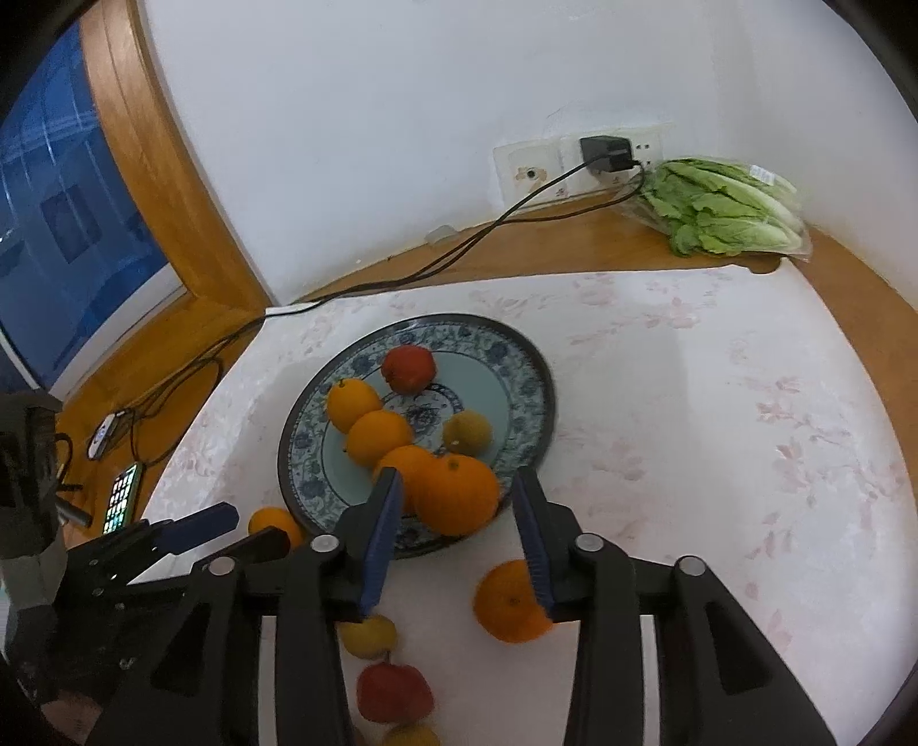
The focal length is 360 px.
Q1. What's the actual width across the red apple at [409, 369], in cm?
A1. 3.5 centimetres

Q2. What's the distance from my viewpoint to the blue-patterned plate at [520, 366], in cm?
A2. 21.2 centimetres

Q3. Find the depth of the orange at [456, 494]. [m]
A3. 0.138 metres

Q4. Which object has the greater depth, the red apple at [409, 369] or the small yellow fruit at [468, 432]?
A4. the red apple

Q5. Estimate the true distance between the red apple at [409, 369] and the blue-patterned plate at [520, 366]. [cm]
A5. 6.6 centimetres

